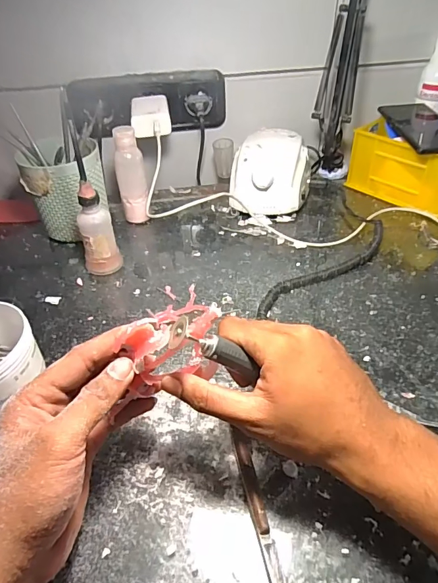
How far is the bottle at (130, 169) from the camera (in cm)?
55.1
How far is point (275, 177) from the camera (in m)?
0.559
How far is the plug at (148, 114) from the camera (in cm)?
57.9
